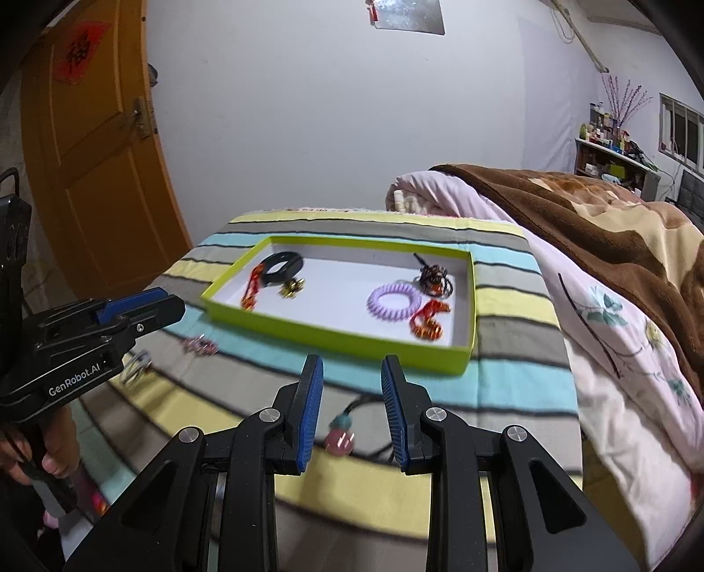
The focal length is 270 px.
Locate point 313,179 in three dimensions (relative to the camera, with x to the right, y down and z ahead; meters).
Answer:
(-0.185, -0.586, 1.270)

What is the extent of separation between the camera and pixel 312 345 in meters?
0.243

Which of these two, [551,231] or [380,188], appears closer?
[551,231]

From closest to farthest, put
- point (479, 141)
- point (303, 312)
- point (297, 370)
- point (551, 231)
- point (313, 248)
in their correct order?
point (297, 370), point (303, 312), point (313, 248), point (551, 231), point (479, 141)

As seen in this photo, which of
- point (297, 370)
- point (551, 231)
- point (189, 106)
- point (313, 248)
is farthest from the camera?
point (189, 106)

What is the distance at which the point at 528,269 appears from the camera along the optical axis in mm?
301

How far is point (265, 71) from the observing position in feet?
2.903

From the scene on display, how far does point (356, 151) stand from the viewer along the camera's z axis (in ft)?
4.014

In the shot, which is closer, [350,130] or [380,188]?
[350,130]

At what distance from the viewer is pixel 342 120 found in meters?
1.113

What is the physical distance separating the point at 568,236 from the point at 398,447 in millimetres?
637

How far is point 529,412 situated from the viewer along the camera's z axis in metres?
0.163

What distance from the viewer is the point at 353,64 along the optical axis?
3.080 ft

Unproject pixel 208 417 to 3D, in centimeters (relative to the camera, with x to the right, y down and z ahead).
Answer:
(-12.1, 10.4, 19.1)

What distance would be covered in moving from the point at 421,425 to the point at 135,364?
1.061 feet

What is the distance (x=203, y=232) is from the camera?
4.288 ft

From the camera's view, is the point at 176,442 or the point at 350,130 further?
the point at 350,130

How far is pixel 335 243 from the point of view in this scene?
34.8 centimetres

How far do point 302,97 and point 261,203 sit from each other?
0.579 meters

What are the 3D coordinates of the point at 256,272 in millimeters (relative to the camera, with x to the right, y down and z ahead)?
(-116, -29, 320)

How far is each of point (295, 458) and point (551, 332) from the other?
0.266m

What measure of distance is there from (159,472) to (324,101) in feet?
4.550

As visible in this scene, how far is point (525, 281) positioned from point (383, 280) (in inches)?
7.00
